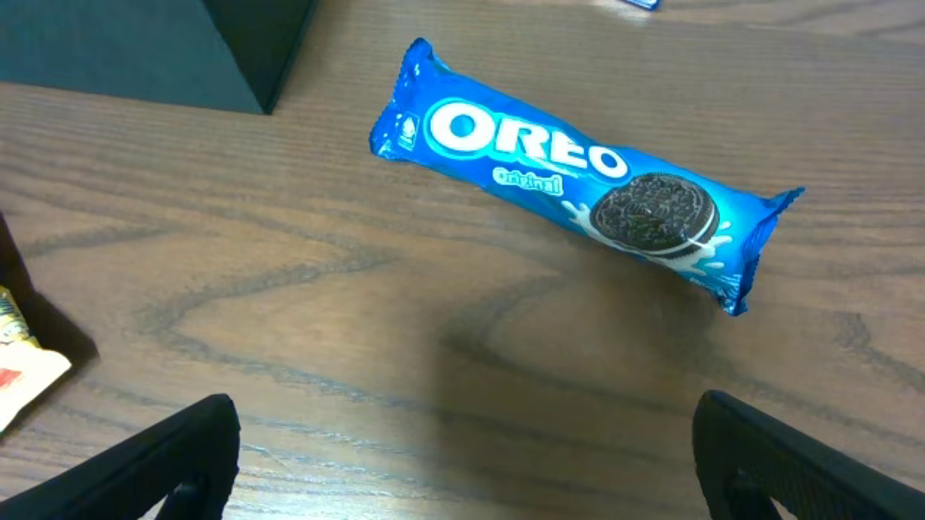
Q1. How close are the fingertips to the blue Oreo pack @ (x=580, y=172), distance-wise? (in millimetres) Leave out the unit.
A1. 129

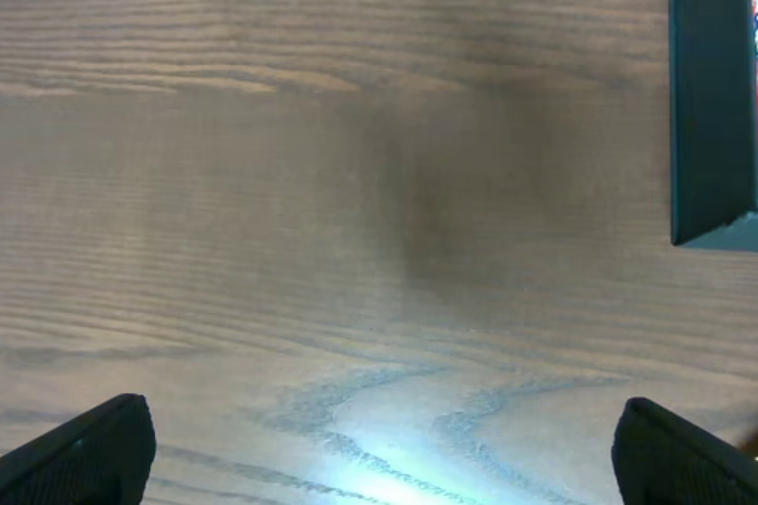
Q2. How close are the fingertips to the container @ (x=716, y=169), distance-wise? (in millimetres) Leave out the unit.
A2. 248

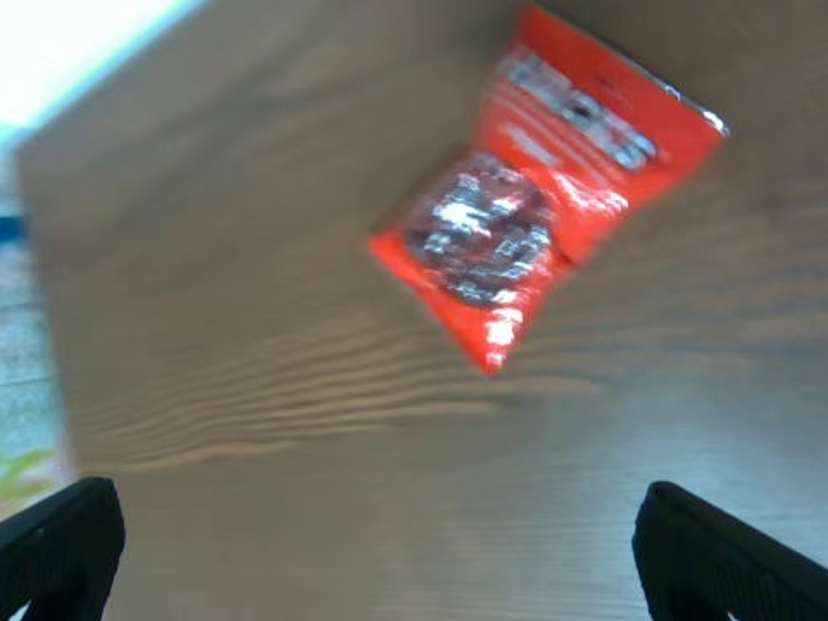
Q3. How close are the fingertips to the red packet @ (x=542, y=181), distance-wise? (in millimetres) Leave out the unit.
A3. 224

